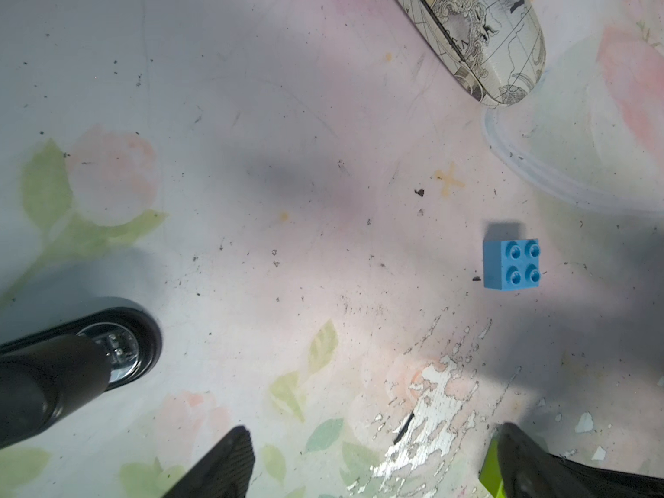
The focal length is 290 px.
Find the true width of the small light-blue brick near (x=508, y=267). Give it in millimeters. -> About 37 millimeters, judging by the image.
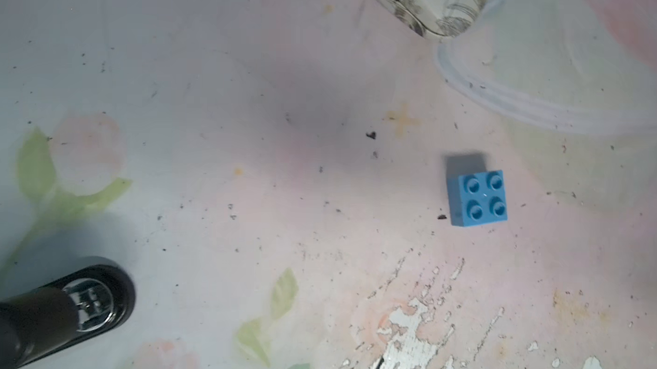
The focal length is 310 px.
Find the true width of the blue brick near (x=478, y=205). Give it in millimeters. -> About 36 millimeters, judging by the image.
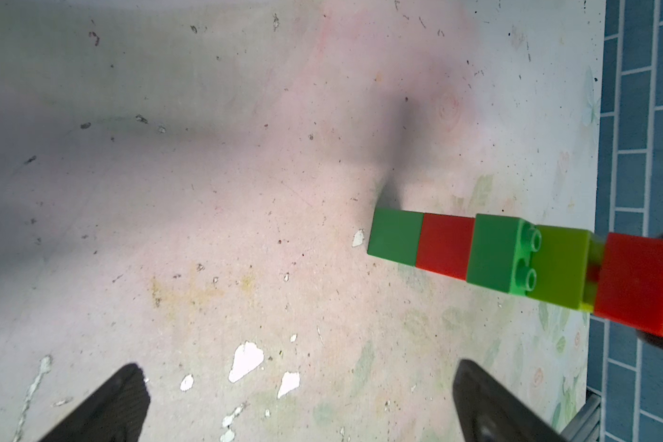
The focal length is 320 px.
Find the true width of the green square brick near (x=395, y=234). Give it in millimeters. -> About 34 millimeters, judging by the image.
